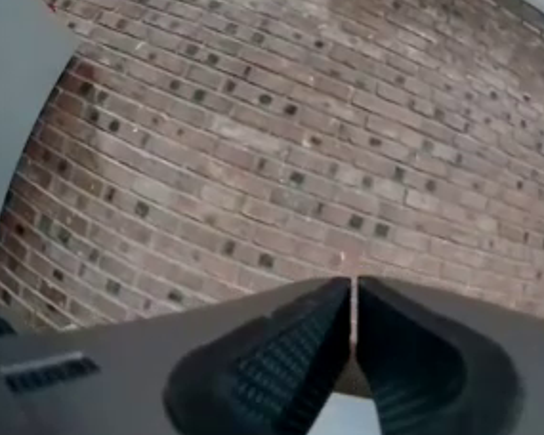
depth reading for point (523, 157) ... 30.3 inches
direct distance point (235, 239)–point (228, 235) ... 0.9 inches
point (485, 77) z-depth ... 30.0 inches
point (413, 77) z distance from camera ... 30.4 inches
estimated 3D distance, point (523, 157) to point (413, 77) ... 20.8 inches
